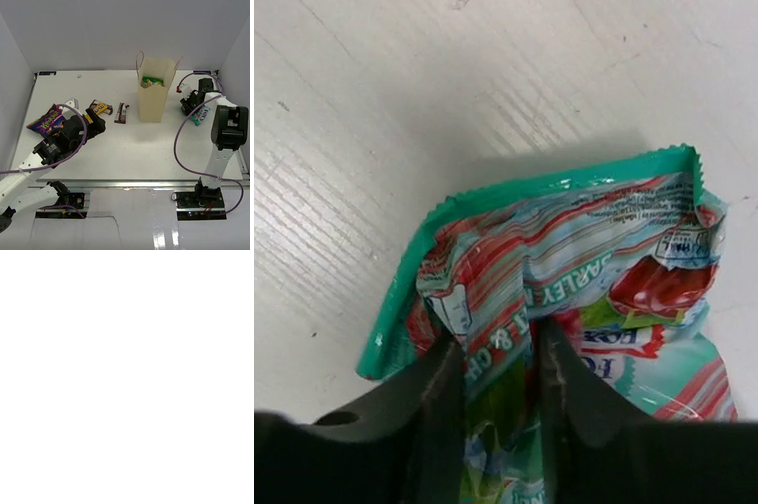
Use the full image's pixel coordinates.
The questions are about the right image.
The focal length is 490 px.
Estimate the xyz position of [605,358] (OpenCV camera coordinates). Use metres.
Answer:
(0.029, 0.031, 0.139)

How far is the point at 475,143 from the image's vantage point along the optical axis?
0.140 m

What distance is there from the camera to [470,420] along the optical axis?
12.4cm

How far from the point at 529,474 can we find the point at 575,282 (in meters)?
0.054

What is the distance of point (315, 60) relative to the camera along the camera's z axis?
129mm

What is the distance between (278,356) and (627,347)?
0.107 metres

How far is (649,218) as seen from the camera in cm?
13.1

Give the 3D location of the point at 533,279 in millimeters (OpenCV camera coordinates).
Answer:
(7, 7, 128)

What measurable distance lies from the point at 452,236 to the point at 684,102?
3.10 inches

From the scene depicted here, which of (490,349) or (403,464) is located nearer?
(403,464)

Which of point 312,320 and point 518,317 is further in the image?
point 312,320

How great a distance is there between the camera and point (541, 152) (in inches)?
5.62

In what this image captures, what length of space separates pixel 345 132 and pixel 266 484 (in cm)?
11.3

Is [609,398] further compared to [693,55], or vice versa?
[693,55]

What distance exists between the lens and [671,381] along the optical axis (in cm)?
14.0

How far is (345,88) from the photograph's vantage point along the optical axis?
131 mm

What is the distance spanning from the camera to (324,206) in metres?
0.140
